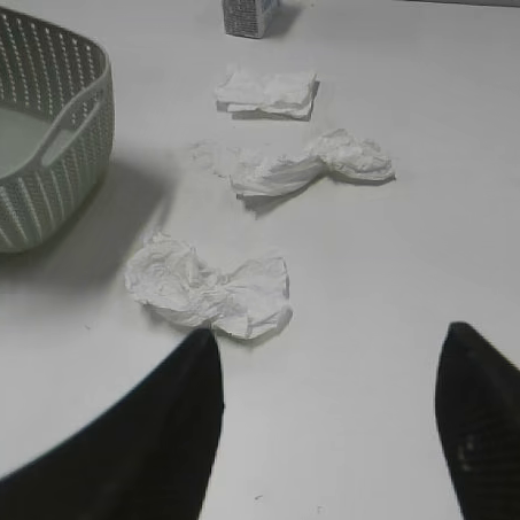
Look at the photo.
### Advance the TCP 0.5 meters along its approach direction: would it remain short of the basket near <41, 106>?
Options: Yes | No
No

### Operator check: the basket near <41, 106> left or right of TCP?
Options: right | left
left

